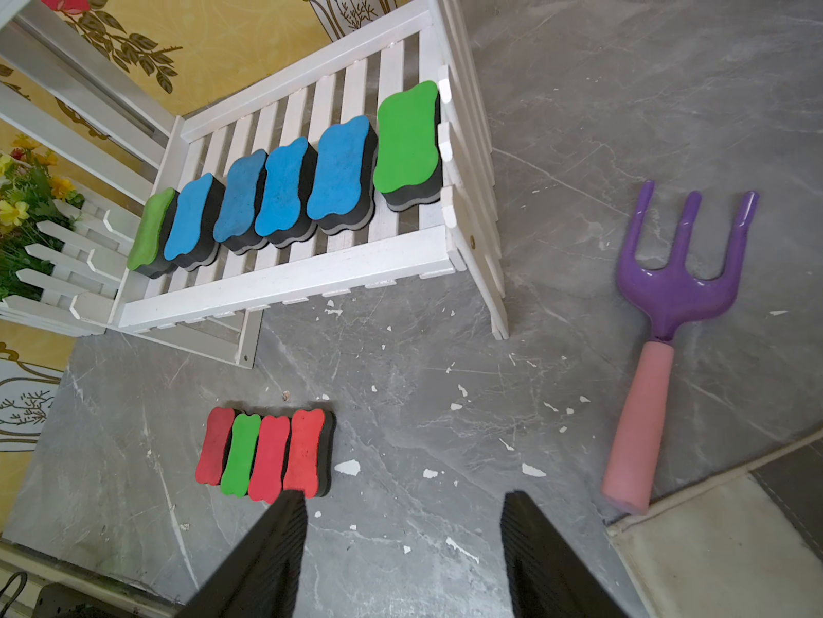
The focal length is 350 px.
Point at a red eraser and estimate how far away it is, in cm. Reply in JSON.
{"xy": [209, 470], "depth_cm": 35.2}
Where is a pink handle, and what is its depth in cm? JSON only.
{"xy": [628, 481], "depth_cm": 21.2}
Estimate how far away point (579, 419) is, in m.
0.253
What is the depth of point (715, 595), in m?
0.193
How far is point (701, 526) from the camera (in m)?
0.204
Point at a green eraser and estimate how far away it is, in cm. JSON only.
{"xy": [247, 421], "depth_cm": 35.4}
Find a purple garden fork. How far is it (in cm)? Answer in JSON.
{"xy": [679, 299], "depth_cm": 24.6}
